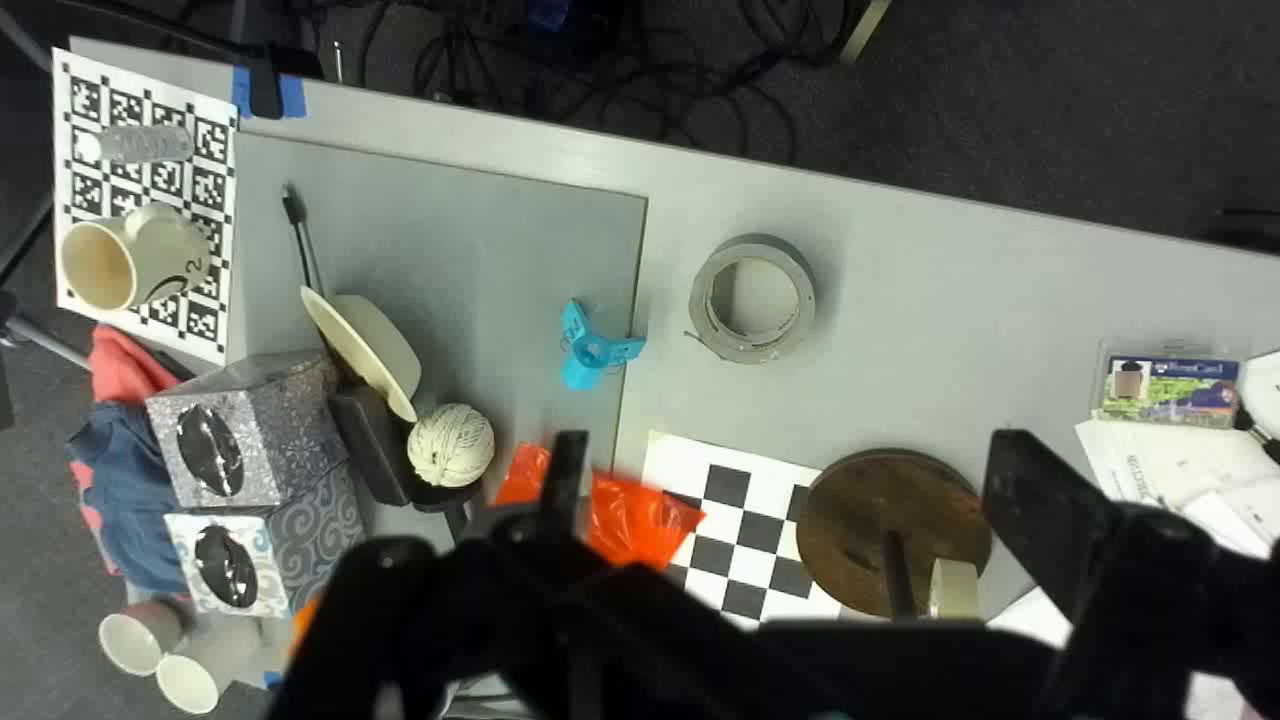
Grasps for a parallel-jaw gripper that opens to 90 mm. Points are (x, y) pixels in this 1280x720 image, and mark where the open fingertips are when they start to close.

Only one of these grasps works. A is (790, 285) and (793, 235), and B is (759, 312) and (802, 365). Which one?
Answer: B

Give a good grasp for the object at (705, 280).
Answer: [[690, 266], [730, 286]]

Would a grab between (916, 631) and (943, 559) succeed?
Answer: No

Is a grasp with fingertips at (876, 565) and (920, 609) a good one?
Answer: Yes

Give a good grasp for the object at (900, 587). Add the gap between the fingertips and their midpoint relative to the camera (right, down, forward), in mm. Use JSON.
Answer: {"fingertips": [[878, 569], [920, 604]], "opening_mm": 46, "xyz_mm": [218, 191, 624]}

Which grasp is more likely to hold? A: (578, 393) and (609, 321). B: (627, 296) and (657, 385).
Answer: A

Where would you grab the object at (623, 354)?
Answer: [[548, 337], [641, 372]]

